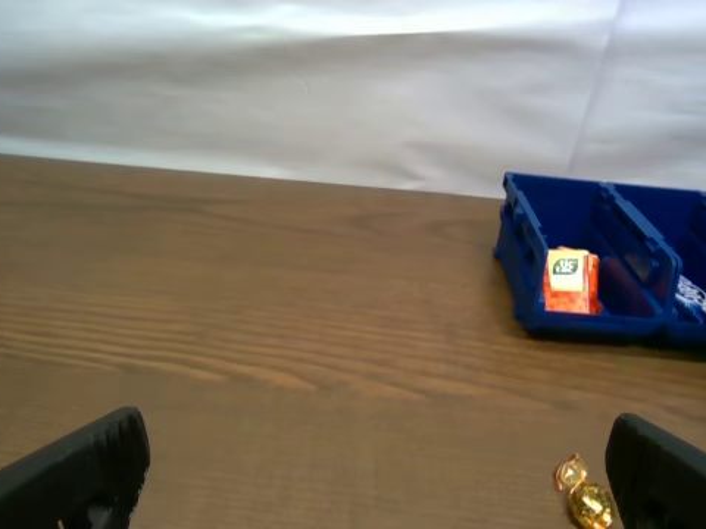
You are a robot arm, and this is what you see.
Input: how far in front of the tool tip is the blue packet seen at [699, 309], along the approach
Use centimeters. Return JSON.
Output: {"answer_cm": 28.6}
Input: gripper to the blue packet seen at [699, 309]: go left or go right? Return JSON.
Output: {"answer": "right"}
